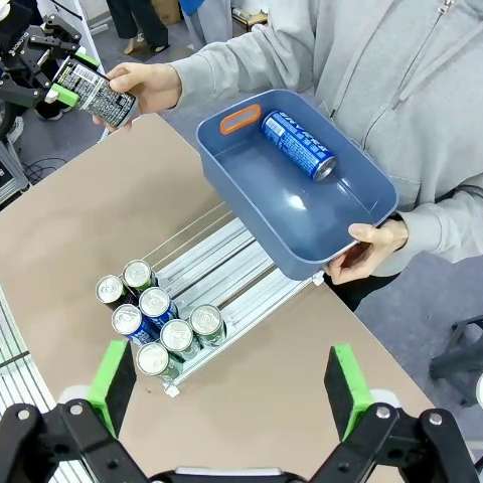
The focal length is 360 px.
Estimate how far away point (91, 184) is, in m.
0.873
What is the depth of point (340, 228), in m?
0.547
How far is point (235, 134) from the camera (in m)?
0.589
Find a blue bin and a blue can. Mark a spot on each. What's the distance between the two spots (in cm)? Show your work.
Blue bin: at (299, 216), depth ≈ 56.3 cm
Blue can: at (158, 307), depth ≈ 57.8 cm
Offset across the image ≈ 26.8 cm
Depth offset = 57.8 − 56.3 = 1.5 cm
Total distance = √(offset across the image² + depth offset²) = √(26.8² + 1.5²) = 26.8 cm
